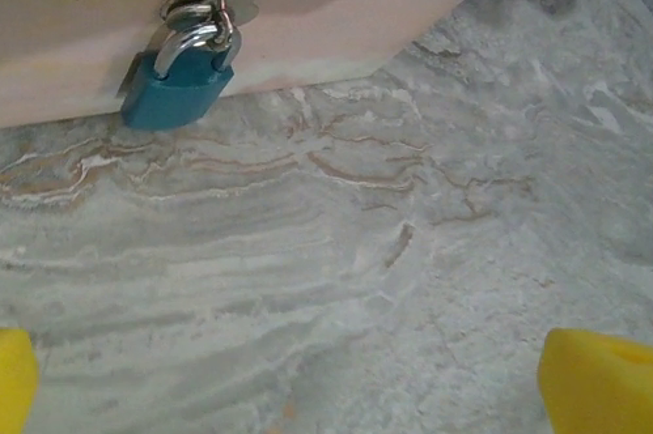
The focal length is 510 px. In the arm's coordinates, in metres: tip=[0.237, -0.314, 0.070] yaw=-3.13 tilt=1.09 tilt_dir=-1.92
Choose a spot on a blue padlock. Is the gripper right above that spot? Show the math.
Blue padlock: at (177, 94)
Spot straight below the gripper: (161, 386)
Gap right in the picture ~ -0.017 m (measured in the arm's xy plane; from this camera angle, the point appears right of the landing spot)
Gap up in the picture ~ 0.065 m
Picture right, in the arm's axes = (cos(yaw), sin(yaw)) = (cos(-3.13), sin(-3.13)) = (-1.000, -0.012)
Picture up, in the arm's axes = (-sin(yaw), cos(yaw)) = (0.012, -1.000)
Move = gap right * picture right + gap up * picture up = -0.017 * (-1.000, -0.012) + 0.065 * (0.012, -1.000) = (0.018, -0.065) m
New position = tip + move = (0.237, -0.314) + (0.018, -0.065) = (0.255, -0.379) m
Distance to move = sqrt(0.018**2 + (-0.065)**2) = 0.067 m
Lined up (within 0.02 m)? 0.067 >= 0.02, so no
